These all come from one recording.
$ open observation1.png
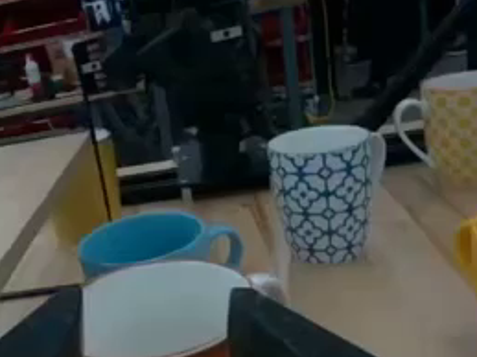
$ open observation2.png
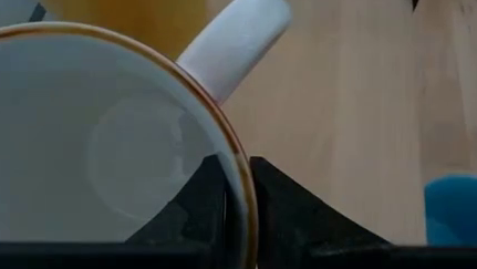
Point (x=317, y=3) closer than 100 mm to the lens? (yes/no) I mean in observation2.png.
No
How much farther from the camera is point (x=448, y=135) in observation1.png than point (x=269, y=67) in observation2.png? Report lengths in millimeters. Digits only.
427
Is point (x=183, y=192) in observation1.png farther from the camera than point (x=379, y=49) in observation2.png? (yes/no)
Yes
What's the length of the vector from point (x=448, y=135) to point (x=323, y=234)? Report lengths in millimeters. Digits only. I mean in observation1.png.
209
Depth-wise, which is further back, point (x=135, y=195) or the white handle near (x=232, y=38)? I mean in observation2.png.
point (x=135, y=195)
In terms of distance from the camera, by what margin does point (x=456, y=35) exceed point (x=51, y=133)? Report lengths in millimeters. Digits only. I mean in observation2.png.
274
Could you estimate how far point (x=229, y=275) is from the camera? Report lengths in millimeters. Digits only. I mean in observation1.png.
273
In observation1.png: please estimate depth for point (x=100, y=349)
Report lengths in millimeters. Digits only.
223
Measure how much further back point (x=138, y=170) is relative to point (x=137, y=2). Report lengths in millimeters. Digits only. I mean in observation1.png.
280
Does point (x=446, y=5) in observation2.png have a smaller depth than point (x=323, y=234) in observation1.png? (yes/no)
Yes
